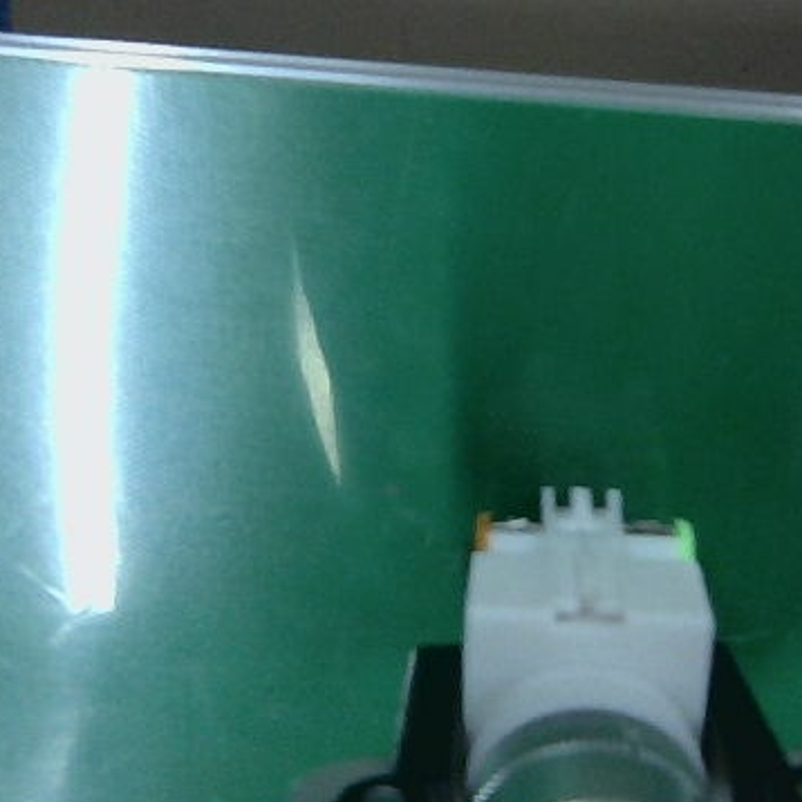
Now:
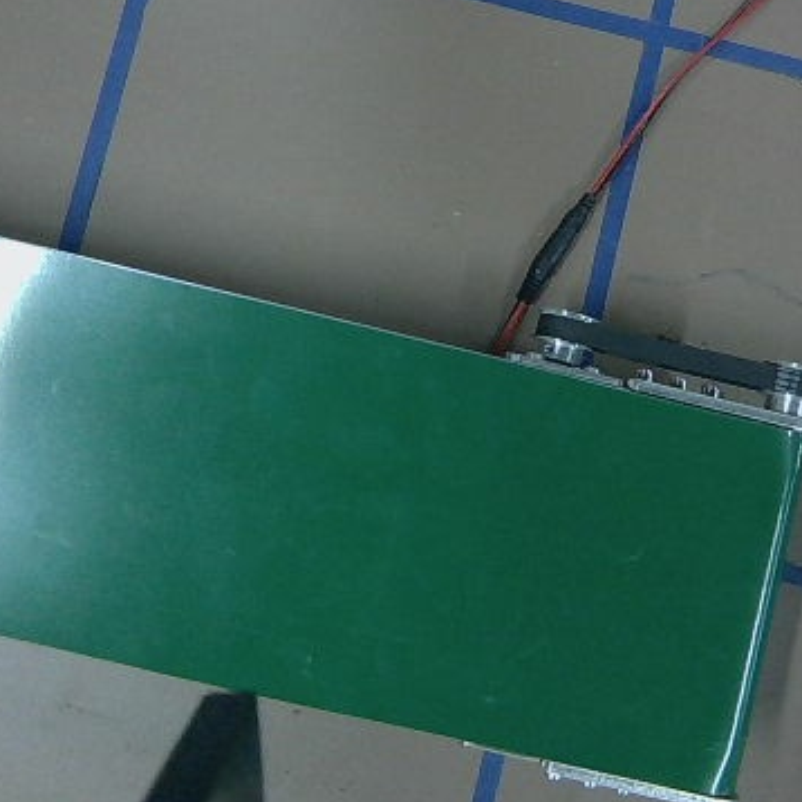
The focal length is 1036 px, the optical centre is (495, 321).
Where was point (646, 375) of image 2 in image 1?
out of view
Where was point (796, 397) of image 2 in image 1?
out of view
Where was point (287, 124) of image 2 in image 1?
out of view
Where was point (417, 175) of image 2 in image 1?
out of view
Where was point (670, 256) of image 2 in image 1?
out of view
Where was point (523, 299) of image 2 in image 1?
out of view
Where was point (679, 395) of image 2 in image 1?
out of view
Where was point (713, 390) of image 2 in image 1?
out of view
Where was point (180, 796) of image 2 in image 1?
on the gripper
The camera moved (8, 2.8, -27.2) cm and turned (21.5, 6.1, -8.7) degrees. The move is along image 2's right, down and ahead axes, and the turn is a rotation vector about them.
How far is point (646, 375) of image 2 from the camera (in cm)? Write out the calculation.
Same point in image 1: out of view, so can't triangulate
Depth by eye ≈ 42.5 cm
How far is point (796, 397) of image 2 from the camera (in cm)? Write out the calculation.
Same point in image 1: out of view, so can't triangulate
Depth by eye ≈ 42.7 cm
